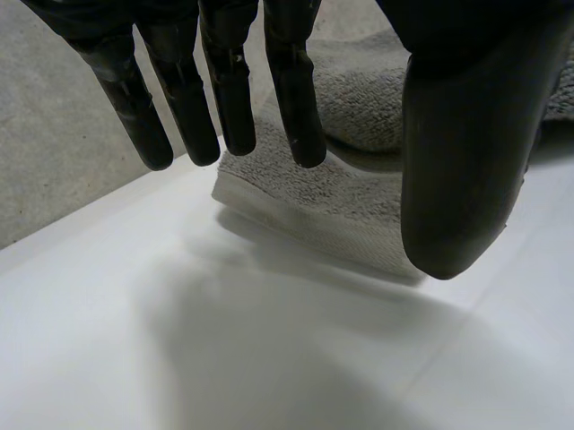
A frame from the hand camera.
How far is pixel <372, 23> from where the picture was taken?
78.9 centimetres
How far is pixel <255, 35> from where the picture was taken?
63.2 centimetres
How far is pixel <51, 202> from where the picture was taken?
49.5 centimetres
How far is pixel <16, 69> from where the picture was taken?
45.1 centimetres
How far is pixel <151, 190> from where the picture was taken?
45.1 centimetres
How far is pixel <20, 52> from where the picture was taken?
45.0 centimetres
